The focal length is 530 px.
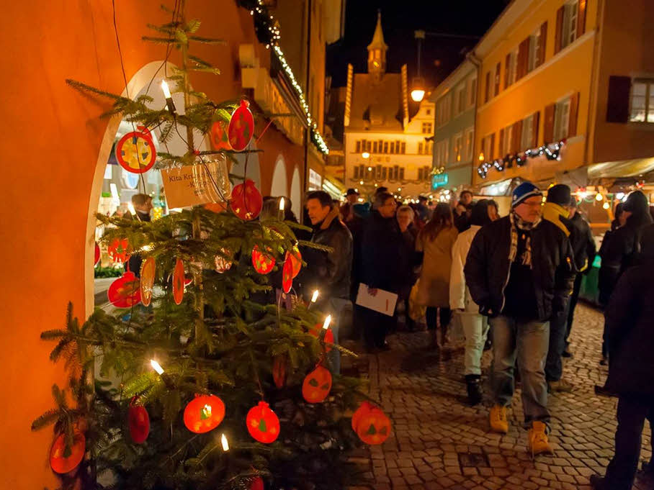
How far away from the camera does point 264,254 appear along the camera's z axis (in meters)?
2.98

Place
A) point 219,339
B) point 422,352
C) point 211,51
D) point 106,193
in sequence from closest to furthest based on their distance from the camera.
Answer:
point 219,339
point 211,51
point 422,352
point 106,193

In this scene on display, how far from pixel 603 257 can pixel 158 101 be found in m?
5.23

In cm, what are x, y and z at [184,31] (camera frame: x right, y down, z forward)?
(-79, -118, 293)

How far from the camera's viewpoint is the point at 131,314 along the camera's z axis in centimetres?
302

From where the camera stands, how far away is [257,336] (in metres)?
3.09

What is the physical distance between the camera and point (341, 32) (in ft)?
80.2

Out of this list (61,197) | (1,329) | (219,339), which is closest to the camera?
(1,329)

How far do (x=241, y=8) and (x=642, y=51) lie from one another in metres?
11.8

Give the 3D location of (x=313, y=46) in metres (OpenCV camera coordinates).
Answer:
(-0.39, -5.88, 15.76)

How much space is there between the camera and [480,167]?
76.8 ft

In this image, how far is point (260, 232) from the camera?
292 cm

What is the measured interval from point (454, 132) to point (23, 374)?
2982cm

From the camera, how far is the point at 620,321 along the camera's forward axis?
11.1ft

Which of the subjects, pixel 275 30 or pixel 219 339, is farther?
pixel 275 30

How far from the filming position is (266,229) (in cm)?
292

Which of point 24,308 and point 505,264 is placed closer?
point 24,308

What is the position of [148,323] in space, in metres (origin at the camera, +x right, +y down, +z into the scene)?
(-1.01, 0.44, 3.01)

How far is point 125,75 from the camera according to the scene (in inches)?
122

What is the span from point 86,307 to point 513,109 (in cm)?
2016

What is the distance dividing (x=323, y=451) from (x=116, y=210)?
9.03 m

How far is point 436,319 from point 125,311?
4586 mm

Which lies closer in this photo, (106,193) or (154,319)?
(154,319)
